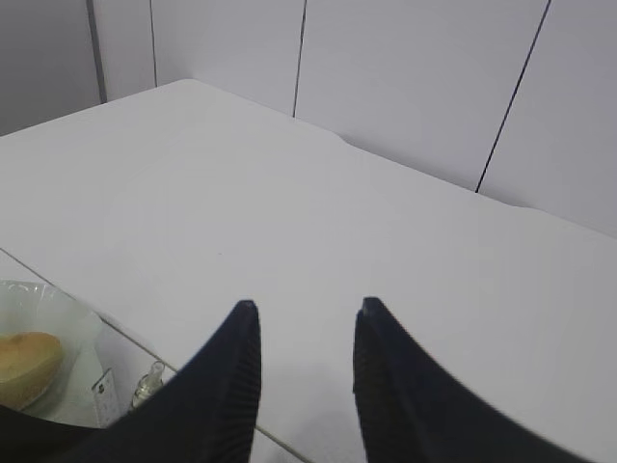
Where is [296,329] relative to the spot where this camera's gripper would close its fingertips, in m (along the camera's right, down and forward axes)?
(-0.015, 0.108, 0.420)

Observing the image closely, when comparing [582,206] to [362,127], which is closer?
[582,206]

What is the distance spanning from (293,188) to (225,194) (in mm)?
115

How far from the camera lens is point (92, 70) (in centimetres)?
126.0

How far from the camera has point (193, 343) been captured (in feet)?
1.662

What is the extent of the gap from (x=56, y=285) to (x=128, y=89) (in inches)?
33.16

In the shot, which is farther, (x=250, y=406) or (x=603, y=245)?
(x=603, y=245)

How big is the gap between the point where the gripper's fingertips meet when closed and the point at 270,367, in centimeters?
39.9

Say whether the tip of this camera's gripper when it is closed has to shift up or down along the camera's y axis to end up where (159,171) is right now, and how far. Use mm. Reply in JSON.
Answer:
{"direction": "up", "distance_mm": 94}

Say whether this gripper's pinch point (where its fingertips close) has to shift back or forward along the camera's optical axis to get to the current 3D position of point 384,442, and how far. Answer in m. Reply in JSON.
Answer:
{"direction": "back", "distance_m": 0.033}

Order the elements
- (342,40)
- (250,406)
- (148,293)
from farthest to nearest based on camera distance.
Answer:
1. (342,40)
2. (148,293)
3. (250,406)

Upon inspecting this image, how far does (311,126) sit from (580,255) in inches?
21.44

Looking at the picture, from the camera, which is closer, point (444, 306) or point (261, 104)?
point (444, 306)

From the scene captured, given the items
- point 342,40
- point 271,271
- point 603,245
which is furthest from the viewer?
point 342,40

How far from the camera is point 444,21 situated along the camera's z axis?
0.764m

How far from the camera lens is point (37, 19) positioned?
111.0cm

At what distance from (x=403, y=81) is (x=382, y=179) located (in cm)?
17.9

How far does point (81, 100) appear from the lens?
1.279 meters

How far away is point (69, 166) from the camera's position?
2.472 feet

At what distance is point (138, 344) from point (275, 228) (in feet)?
0.847

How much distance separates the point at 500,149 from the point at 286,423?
23.07 inches

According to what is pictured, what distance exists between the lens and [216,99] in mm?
1039

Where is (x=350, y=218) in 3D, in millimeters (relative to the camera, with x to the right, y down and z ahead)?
(62, 9, 733)

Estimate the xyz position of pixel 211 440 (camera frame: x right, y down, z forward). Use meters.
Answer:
(-0.013, 0.031, 0.065)

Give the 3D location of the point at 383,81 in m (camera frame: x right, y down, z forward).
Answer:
(0.133, -0.240, 0.864)

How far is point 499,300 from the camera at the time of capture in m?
0.624

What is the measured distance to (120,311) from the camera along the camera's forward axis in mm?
530
